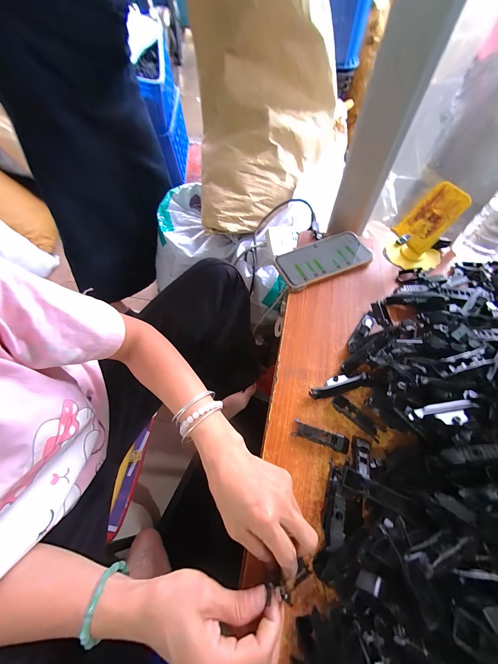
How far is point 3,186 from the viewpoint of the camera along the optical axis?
1135mm

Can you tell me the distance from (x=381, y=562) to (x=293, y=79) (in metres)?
0.899

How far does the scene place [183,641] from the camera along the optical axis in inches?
7.20

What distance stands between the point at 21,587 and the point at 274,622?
0.768 ft

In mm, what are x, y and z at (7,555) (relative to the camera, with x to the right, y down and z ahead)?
(-223, 206, 229)

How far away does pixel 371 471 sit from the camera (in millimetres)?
278

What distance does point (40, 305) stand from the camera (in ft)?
0.716

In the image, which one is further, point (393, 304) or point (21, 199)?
point (21, 199)

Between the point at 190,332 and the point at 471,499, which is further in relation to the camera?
the point at 190,332

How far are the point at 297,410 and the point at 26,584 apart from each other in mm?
316

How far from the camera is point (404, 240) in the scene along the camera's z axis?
1.544ft

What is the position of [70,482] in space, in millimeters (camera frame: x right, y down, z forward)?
(-214, 181, 297)

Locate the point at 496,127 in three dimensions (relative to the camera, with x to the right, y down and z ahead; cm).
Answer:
(37.1, -30.6, 37.1)

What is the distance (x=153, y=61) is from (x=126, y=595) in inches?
73.87

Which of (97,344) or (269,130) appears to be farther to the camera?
(269,130)

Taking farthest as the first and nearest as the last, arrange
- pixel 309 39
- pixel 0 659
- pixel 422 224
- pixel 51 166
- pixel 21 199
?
1. pixel 21 199
2. pixel 51 166
3. pixel 309 39
4. pixel 422 224
5. pixel 0 659

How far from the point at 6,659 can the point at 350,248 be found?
64.5 centimetres

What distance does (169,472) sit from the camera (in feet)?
2.640

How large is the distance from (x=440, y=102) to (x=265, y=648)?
0.658 meters

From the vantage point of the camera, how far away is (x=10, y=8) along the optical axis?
495 mm

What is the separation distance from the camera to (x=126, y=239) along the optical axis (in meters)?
1.047

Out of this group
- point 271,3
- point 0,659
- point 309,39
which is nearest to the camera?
point 0,659

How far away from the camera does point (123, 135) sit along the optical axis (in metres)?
0.663
